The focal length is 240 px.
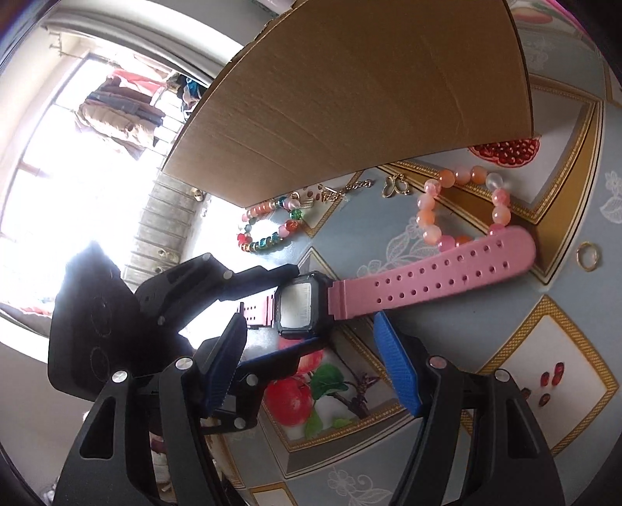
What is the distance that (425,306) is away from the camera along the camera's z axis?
0.13m

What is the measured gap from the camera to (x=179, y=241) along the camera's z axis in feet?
7.77

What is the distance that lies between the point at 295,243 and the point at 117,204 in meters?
2.49

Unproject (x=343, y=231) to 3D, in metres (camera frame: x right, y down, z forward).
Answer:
(0.028, -0.018, 0.191)

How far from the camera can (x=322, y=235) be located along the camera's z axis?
0.21 m

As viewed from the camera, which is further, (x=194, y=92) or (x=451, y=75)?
(x=194, y=92)

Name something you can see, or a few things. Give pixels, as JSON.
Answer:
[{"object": "bright window", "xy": [89, 156]}]

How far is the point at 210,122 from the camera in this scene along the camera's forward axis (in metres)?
0.15

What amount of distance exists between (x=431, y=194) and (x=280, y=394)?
19.4 centimetres

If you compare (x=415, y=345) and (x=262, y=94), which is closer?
(x=415, y=345)

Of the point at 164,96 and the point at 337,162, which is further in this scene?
the point at 164,96

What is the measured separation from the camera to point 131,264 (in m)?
1.98

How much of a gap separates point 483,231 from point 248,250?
240 millimetres

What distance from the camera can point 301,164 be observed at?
0.20m

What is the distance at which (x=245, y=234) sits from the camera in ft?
0.99

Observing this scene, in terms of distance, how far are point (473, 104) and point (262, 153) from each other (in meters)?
0.16

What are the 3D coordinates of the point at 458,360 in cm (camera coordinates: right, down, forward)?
(8.1, 5.7, 10.1)

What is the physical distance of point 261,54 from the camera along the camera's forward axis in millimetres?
87
